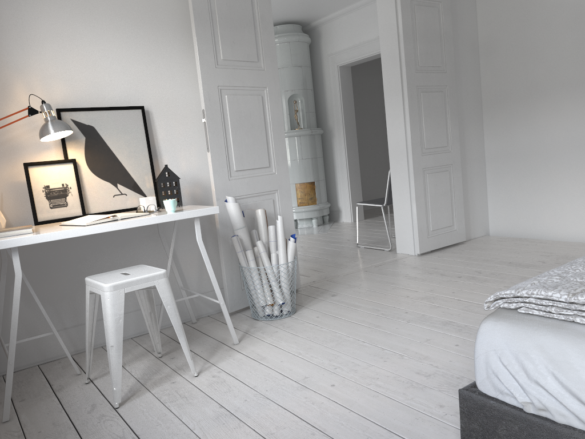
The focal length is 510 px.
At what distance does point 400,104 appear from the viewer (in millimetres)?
4436

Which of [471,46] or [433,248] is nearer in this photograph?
[433,248]

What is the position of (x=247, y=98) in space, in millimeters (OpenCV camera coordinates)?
(-305, -799, 3400)

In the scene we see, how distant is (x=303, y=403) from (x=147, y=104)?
2.03 meters

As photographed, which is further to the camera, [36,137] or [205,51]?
[205,51]

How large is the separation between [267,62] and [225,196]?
1.02 meters

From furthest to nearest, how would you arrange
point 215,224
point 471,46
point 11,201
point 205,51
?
point 471,46 > point 215,224 > point 205,51 > point 11,201

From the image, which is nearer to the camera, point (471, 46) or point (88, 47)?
point (88, 47)

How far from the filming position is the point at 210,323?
10.6 feet

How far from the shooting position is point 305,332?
288 centimetres

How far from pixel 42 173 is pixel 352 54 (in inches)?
188

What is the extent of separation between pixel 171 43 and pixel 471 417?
108 inches

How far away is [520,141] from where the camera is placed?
4.78 meters

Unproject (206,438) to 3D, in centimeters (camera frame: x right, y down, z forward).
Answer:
(-32, 81, 187)

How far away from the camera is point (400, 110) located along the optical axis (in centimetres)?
444

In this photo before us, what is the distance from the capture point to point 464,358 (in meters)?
2.33

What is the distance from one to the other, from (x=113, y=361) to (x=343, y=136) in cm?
527

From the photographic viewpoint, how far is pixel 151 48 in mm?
3119

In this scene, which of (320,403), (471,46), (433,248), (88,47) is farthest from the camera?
(471,46)

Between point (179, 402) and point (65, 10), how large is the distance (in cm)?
220

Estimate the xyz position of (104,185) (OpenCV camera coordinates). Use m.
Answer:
(-1.08, -0.19, 2.92)

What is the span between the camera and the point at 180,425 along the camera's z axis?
1.98 metres

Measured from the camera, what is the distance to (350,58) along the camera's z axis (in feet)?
21.6
